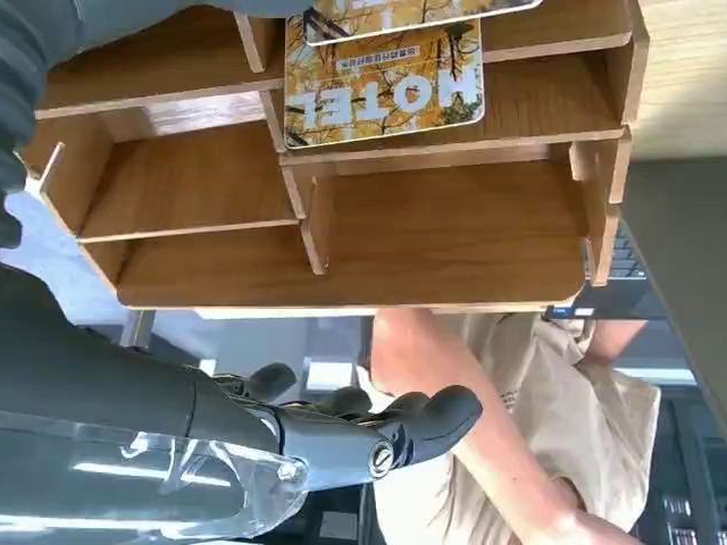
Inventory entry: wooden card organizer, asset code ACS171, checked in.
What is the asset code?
ACS171

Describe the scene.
A wooden organizer with several compartments fills the upper part of the view, with yellow, autumn-patterned cards at its top, one reading HOTEL. A dark robotic hand with jointed fingers reaches in from the left, and part of another dark robotic limb shows at the top left. Behind them, a person in beige clothing is partly visible, with their arm in view.

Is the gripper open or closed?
The lower hand looks open

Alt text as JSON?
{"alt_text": "A dark robotic hand near a wooden compartment organizer holding yellow cards, with a person in beige clothing behind it."}

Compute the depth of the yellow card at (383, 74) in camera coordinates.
About 0.132 m from the camera.

